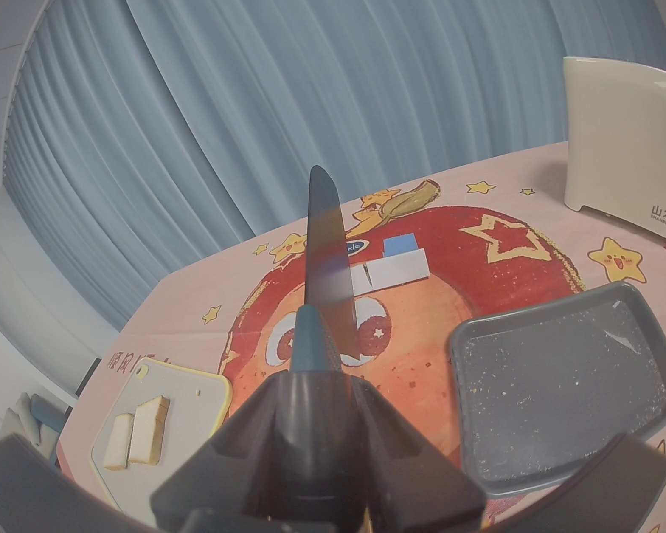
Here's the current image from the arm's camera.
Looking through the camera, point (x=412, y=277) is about 194 millimetres away.
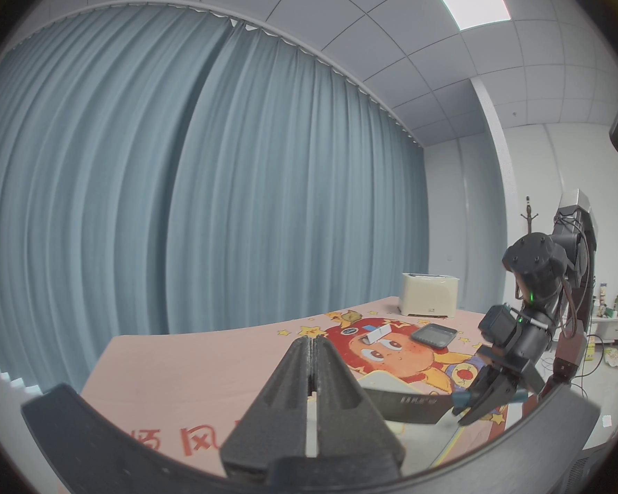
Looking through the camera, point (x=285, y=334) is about 471 millimetres away.
